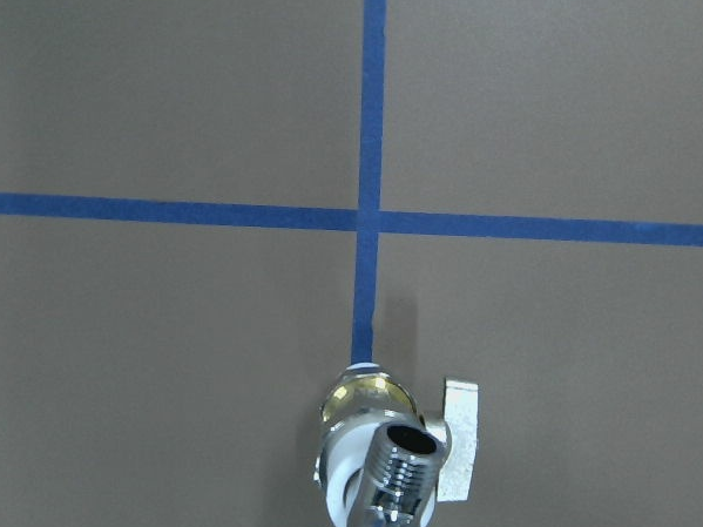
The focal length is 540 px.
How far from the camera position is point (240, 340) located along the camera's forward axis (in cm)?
25.4

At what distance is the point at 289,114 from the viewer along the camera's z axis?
247 millimetres

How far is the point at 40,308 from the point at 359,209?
15.7 cm

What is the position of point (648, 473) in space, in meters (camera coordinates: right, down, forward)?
(0.142, 0.100, 0.260)

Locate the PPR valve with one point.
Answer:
[369,400]

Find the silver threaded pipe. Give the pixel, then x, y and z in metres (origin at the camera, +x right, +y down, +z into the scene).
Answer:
(400, 463), at (0.014, 0.055, 0.150)

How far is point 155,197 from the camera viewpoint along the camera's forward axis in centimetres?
24.9

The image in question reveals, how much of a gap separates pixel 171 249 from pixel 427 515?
161 mm

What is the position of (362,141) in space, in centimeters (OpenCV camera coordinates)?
(0.5, -5.5, 24.8)

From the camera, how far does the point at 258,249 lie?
25.1cm

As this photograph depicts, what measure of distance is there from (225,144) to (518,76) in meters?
0.135

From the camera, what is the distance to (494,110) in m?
0.247

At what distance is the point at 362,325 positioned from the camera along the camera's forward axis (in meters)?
0.254

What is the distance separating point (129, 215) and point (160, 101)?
0.054 meters

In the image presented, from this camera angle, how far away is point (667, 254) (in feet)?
0.827

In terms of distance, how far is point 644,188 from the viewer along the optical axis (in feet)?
0.820
